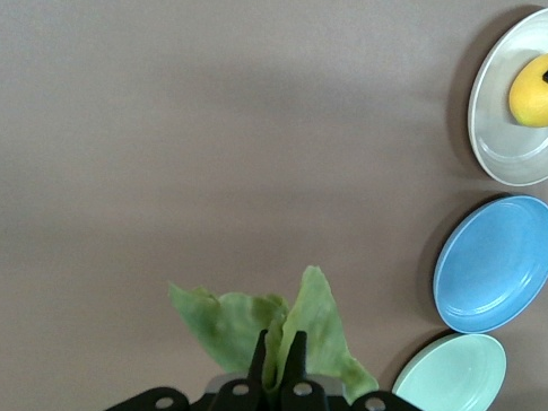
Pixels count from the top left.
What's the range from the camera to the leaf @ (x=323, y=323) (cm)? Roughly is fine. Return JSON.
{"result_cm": 16}
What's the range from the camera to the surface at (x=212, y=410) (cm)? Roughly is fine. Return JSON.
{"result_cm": 11}
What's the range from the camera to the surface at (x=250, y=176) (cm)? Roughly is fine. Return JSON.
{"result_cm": 42}
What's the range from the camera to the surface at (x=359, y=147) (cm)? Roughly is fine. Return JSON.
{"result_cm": 44}
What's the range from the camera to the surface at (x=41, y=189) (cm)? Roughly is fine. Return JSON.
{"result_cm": 37}
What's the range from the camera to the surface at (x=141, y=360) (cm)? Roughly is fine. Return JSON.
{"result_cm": 46}
